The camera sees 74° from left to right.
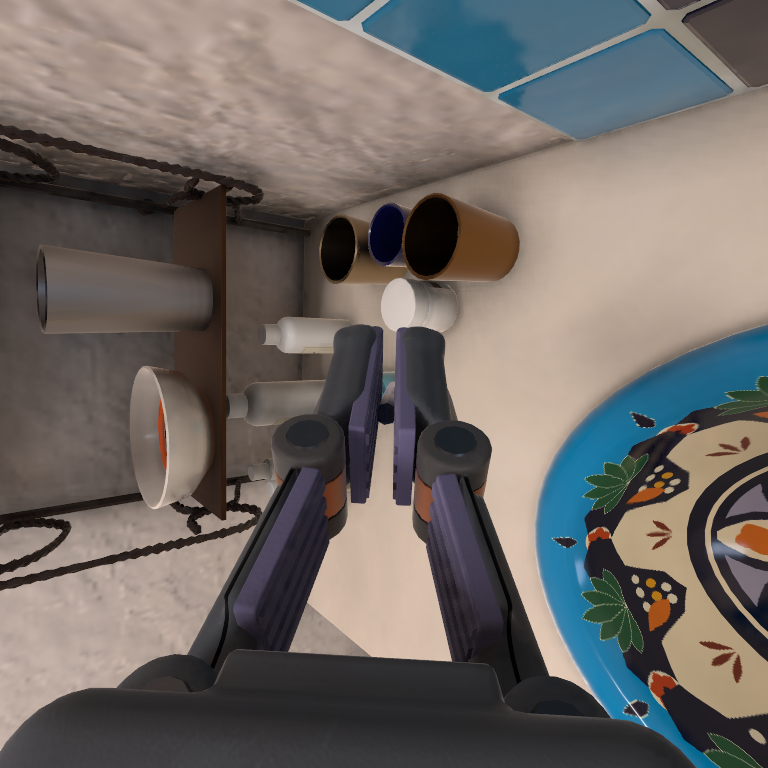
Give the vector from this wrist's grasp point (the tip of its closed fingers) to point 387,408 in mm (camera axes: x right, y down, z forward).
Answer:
(0, 5, -4)

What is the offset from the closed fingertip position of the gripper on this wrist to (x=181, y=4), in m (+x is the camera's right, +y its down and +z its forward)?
(-0.094, -0.176, 0.096)

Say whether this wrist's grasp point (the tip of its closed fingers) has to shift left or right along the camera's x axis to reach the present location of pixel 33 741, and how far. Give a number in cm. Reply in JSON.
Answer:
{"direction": "left", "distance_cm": 3.4}

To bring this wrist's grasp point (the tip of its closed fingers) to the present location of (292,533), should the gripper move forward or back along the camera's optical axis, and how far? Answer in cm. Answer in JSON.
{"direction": "back", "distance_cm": 5.2}

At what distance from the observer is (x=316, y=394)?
60.0cm

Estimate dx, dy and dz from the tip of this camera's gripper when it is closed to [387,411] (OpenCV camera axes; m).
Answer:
(0.000, 0.005, -0.004)

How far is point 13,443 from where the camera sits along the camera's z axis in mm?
497

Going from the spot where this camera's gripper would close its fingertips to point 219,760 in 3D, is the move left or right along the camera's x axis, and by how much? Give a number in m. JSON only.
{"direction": "left", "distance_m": 0.016}

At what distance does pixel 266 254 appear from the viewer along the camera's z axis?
644mm

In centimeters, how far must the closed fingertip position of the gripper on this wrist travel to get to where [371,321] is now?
43.4

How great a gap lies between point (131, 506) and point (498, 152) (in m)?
0.524

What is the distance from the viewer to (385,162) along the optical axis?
43.8 cm

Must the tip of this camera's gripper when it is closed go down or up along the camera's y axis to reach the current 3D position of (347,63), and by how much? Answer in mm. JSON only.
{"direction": "up", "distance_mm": 179}

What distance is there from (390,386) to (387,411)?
67 millimetres

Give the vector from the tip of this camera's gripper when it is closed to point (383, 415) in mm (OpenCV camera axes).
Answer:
(-1, 6, -4)

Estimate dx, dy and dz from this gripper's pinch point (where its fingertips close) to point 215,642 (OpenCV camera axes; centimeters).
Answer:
(-2.6, 3.7, -6.1)

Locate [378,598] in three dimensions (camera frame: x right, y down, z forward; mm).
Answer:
(-6, 244, 574)

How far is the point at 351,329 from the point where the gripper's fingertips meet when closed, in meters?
0.019

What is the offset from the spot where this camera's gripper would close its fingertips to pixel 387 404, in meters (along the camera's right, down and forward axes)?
(0.000, 0.004, -0.004)
